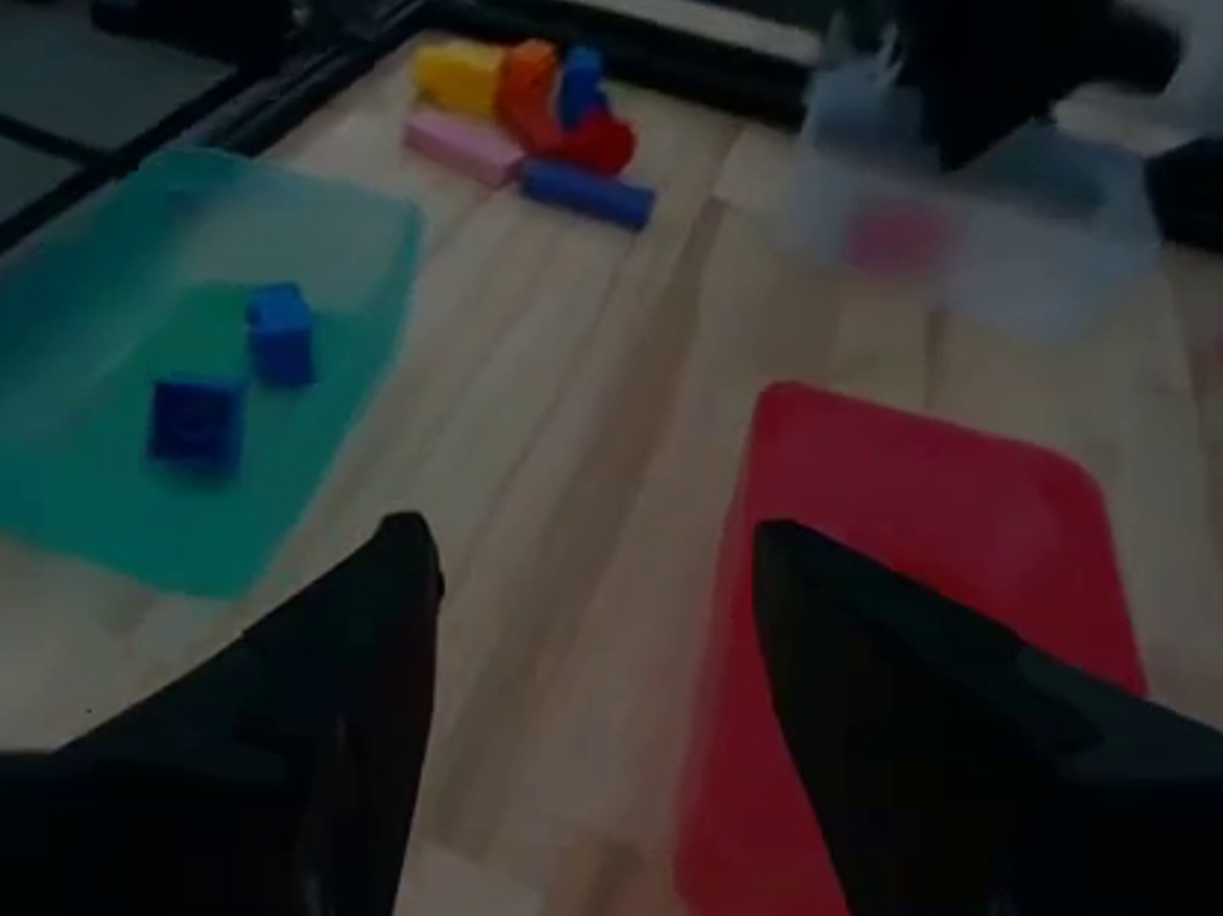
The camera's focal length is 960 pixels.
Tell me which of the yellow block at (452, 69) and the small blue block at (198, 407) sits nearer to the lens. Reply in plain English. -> The small blue block is closer to the camera.
